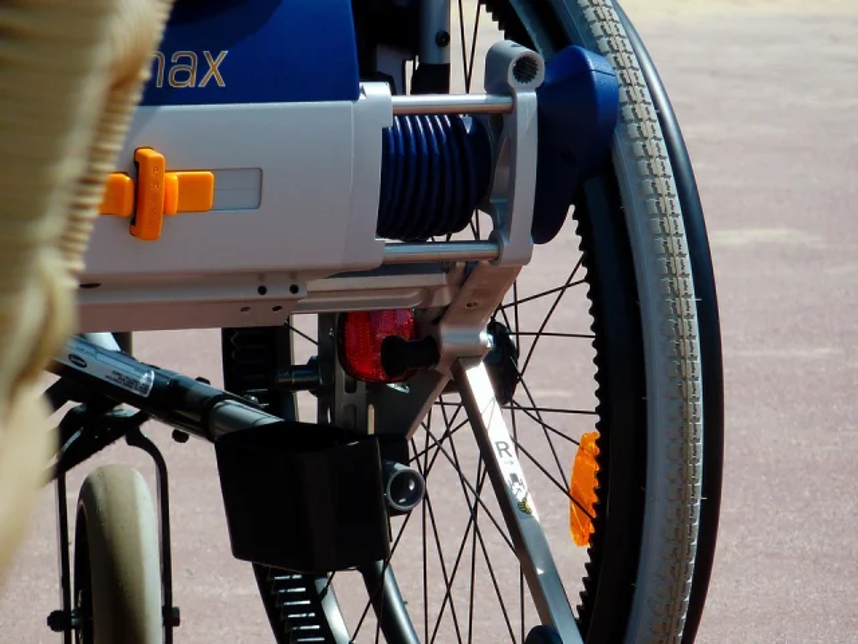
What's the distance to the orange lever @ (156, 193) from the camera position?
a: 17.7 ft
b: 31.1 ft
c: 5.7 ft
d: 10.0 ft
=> c
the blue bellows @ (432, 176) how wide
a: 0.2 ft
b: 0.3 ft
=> b
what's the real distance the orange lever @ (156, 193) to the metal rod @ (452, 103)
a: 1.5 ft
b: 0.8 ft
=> b
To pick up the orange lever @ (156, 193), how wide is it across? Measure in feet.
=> 0.2 ft.
